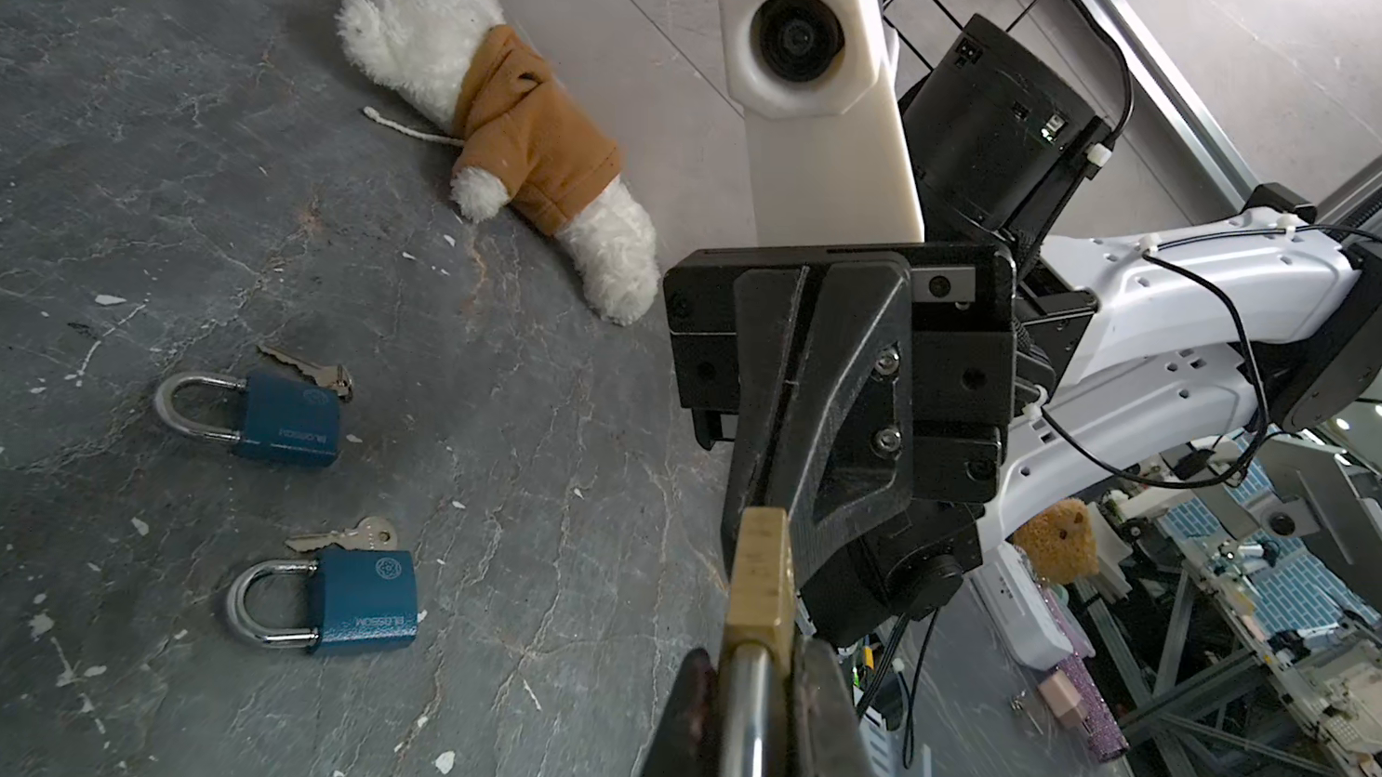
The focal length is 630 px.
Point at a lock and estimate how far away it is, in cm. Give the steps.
Pixel: (286, 430)
Opposite edges: (240, 456), (253, 372)
Span in the image = √((253 - 240)² + (456 - 372)²) = 85 px
Physical span ≈ 3.5 cm
Depth = focal length · physical span / span in the image = 630 · 3.5 / 85 = 25.9 cm
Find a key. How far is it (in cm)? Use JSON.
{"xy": [373, 535], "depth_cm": 27.6}
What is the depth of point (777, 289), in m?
0.164
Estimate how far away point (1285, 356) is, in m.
0.365
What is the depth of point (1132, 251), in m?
0.342
